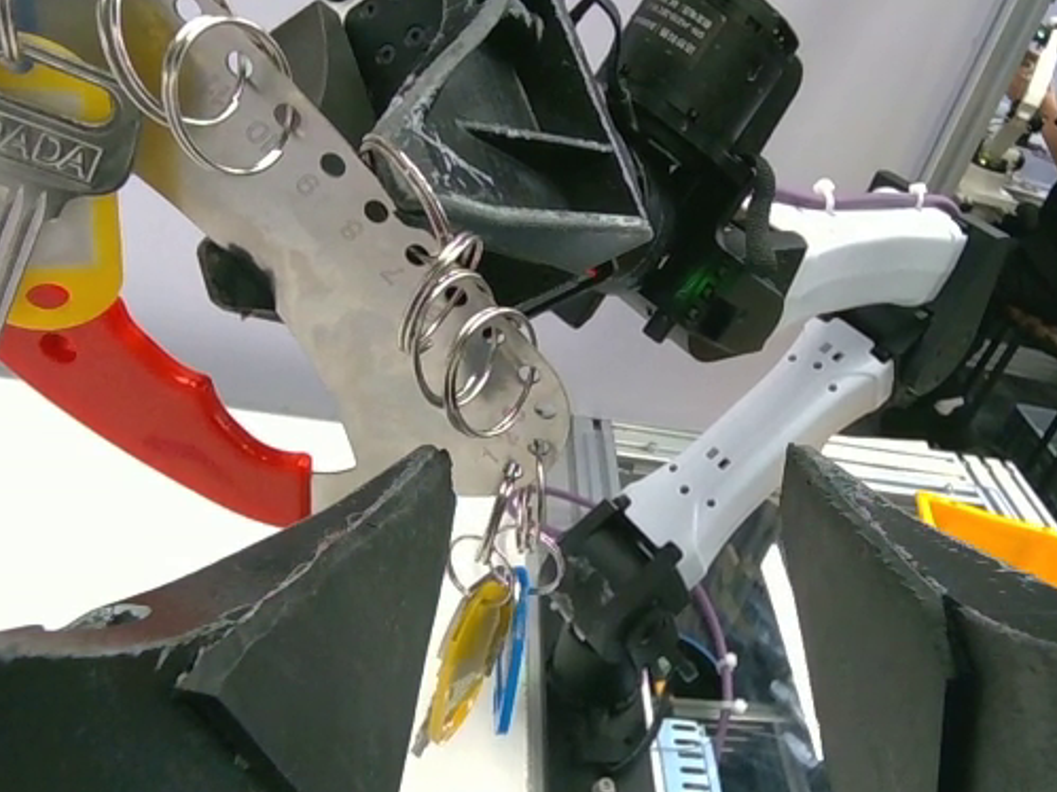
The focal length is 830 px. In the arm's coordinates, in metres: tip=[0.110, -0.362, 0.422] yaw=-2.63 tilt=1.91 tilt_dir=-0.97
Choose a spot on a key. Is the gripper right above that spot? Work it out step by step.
Key: pixel (28, 157)
Where the gripper would land: below the picture
Error right in the picture: about -0.094 m
Error up in the picture: about -0.007 m (measured parallel to the ground, though from here the point appears above the landing spot)
Picture right, in the arm's axes = (cos(yaw), sin(yaw)) = (cos(-2.63), sin(-2.63)) = (-0.872, -0.490)
Picture up, in the arm's axes = (-sin(yaw), cos(yaw)) = (0.490, -0.872)
Move = error right * picture right + error up * picture up = -0.094 * (-0.872, -0.490) + (-0.007) * (0.490, -0.872) = (0.079, 0.052) m
Target = tip + move = (0.110, -0.362) + (0.079, 0.052) = (0.189, -0.310) m
Length of the move = sqrt(0.079^2 + 0.052^2) = 0.095 m
Lined up (within 0.02 m)? 0.095 >= 0.02, so no
